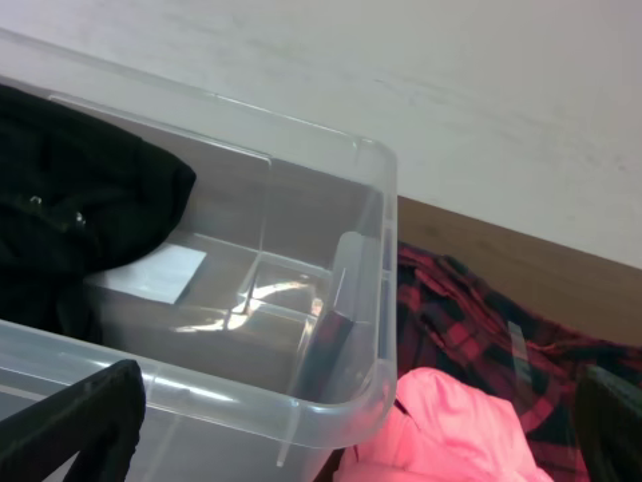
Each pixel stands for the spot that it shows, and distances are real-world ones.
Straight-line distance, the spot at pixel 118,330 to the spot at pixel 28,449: 0.25 m.
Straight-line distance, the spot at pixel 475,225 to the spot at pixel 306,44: 0.33 m.
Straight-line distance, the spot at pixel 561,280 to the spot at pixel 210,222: 0.42 m.
